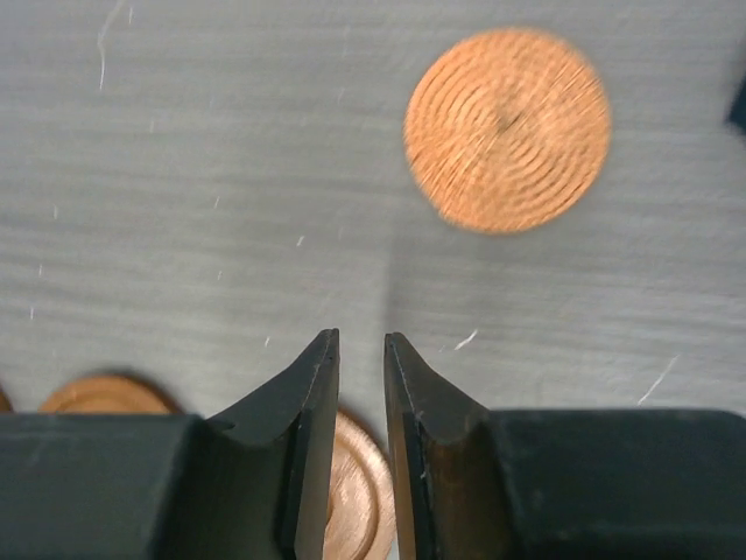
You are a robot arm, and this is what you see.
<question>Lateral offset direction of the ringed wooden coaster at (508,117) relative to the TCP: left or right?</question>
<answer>right</answer>
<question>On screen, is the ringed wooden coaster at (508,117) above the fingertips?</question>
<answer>yes</answer>
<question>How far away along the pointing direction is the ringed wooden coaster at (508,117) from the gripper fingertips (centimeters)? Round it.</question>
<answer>12</answer>
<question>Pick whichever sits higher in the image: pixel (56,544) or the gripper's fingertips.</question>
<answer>the gripper's fingertips</answer>
